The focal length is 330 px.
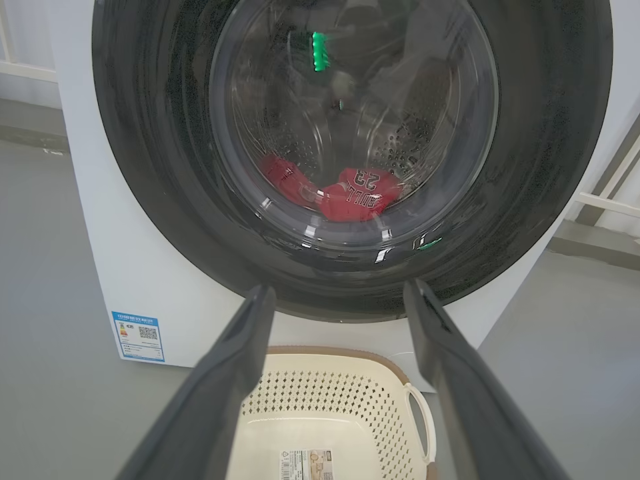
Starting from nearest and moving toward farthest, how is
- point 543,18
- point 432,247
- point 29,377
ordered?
point 543,18 → point 432,247 → point 29,377

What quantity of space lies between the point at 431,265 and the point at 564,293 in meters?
0.89

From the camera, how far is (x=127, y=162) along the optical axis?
325 mm

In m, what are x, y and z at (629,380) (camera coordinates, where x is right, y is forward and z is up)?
(0.744, 0.701, -0.342)

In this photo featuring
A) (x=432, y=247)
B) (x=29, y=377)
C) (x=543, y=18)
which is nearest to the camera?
(x=543, y=18)

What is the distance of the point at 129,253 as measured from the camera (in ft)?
1.38

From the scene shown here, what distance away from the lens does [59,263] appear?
70.9 centimetres

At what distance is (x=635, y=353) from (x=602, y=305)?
0.20 m

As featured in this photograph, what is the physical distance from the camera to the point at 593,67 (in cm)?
25.1

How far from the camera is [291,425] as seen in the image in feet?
1.68

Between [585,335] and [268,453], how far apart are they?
0.87 metres

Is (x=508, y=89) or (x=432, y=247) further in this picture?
(x=432, y=247)

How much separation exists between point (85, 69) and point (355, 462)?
58.4 centimetres

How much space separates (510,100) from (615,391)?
31.12 inches

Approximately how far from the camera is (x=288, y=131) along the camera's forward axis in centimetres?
41.1

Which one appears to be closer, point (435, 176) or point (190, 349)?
point (435, 176)

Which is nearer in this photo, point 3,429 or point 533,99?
point 533,99

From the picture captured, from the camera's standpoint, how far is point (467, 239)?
356mm

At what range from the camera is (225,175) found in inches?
14.36

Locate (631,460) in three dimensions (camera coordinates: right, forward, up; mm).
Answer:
(583, 537, -417)

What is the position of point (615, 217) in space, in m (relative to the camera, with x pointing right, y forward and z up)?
(1.200, 1.193, 0.092)

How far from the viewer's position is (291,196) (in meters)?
0.46

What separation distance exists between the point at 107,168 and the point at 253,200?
0.15 meters
